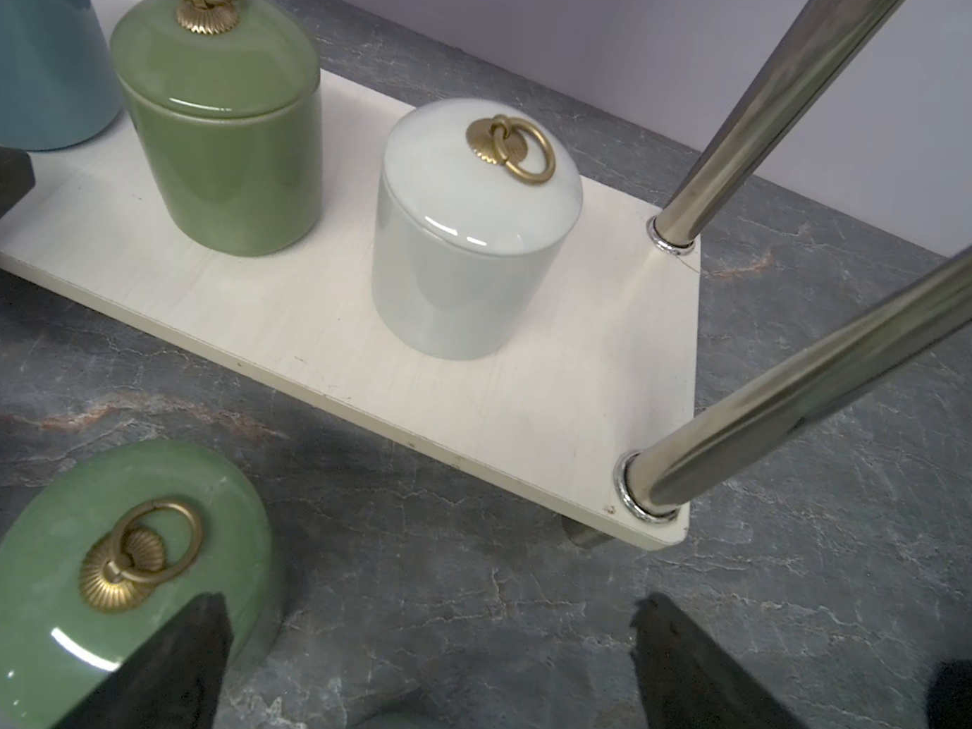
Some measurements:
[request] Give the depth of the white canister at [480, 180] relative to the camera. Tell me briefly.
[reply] Around 6.2 in.
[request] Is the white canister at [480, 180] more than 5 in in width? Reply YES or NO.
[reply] NO
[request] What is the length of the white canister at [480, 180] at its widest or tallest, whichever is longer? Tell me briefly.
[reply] close to 3.8 in
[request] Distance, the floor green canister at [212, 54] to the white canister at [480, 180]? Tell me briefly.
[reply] Estimated: 4.1 in.
